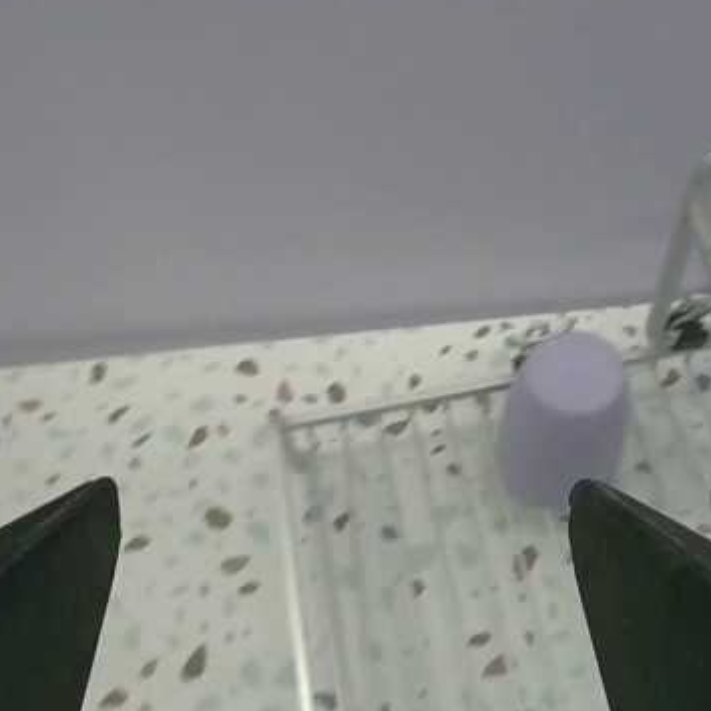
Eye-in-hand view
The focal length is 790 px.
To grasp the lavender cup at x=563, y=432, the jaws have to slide right.
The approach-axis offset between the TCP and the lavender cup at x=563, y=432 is 17.8cm.
